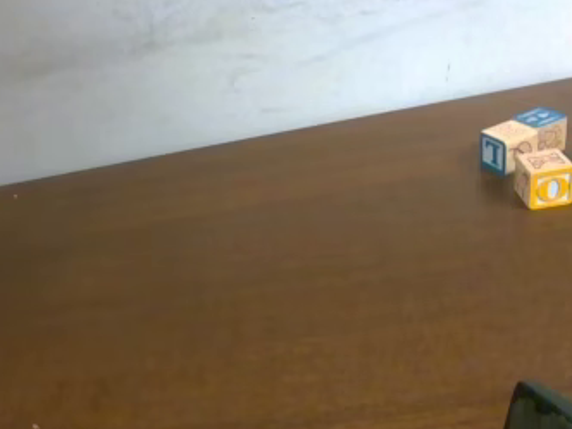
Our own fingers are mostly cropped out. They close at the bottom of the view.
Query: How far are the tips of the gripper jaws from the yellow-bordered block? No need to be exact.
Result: Approximately 36 cm
